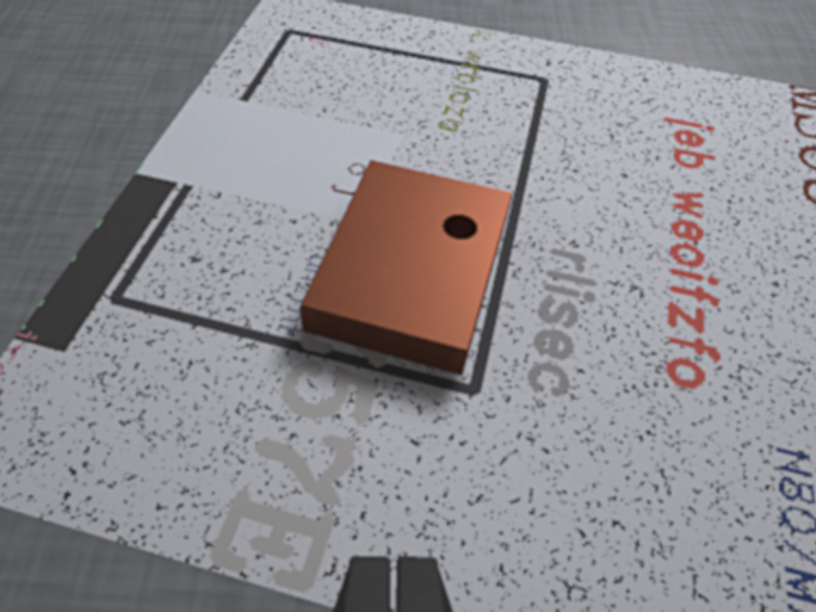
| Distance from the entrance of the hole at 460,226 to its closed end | 0.6 centimetres |
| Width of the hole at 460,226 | 1.1 centimetres |
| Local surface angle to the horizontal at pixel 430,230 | 0 degrees |
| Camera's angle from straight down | 37 degrees |
